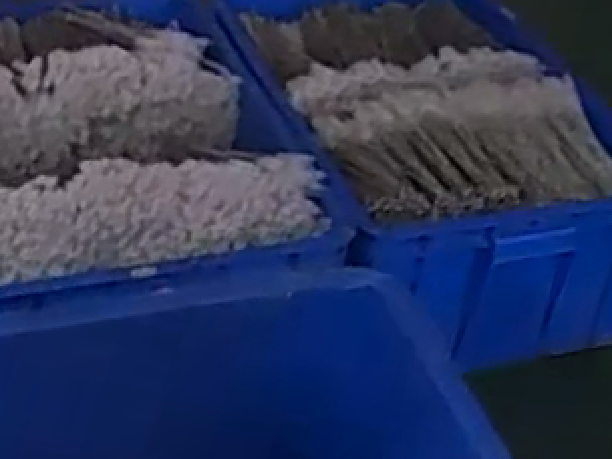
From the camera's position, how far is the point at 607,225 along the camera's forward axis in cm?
127.6

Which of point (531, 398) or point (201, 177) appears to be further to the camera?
point (531, 398)

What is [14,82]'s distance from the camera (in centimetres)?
136.7

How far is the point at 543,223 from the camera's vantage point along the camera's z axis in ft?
4.17

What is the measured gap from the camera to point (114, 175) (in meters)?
1.16

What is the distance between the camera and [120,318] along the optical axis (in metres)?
0.72

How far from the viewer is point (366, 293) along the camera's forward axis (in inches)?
29.54

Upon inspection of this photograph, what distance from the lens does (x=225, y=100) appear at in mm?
1447

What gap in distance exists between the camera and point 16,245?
44.83 inches

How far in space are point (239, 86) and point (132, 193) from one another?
1.043 feet

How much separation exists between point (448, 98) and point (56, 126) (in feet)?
1.58

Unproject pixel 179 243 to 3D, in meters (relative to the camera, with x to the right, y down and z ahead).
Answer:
(-0.128, 0.014, 1.193)

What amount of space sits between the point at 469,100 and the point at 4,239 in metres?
0.62

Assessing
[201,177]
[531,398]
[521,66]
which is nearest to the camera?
[201,177]

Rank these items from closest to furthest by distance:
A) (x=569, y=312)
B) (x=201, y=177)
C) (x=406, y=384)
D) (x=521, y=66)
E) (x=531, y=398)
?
(x=406, y=384)
(x=201, y=177)
(x=569, y=312)
(x=521, y=66)
(x=531, y=398)

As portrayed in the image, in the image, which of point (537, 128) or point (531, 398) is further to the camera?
point (531, 398)

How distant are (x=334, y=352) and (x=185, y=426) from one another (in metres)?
0.10

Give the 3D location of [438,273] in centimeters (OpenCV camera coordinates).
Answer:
(14.6, 4.8, 128.1)

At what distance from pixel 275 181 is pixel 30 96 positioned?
330 mm

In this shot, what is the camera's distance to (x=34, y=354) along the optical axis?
2.329 ft

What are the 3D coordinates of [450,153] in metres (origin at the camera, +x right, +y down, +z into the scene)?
(0.173, -0.091, 1.401)

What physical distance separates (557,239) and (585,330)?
6.32 inches

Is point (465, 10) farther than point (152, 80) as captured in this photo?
Yes
